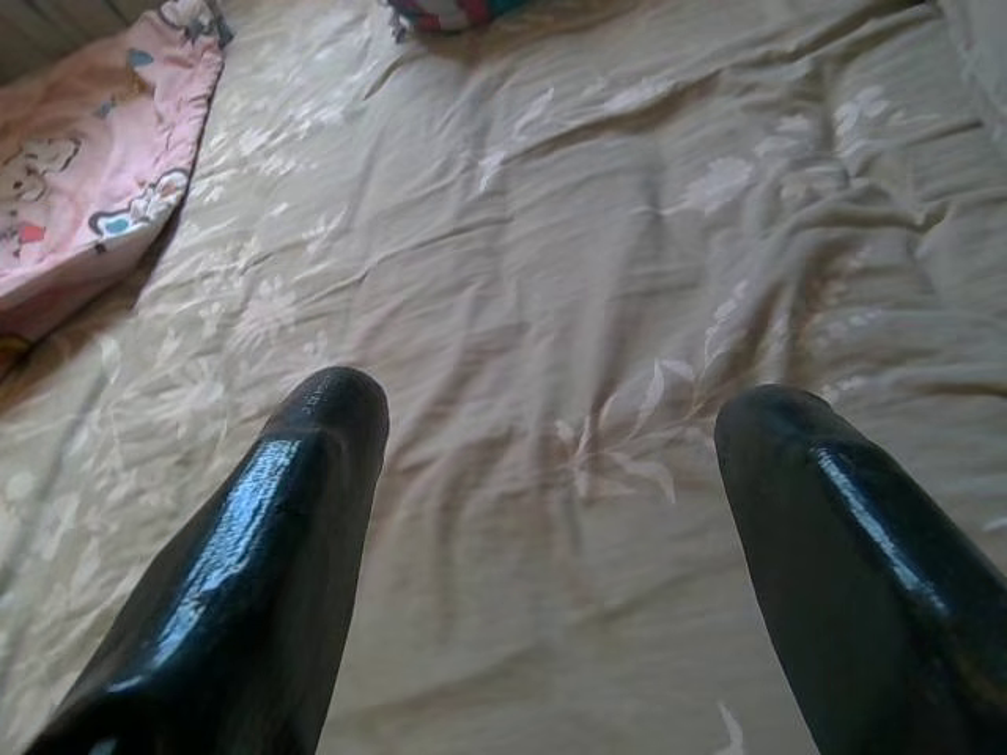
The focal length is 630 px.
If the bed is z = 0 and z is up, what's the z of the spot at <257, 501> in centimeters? The spot at <257, 501> is 32.1 cm above the bed.
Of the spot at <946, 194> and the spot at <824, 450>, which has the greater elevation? The one that's higher is the spot at <824, 450>.
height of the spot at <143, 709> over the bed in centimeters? Relative to the bed, the height of the spot at <143, 709> is 32.4 cm.
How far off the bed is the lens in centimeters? The lens's height over the bed is 36.9 cm.
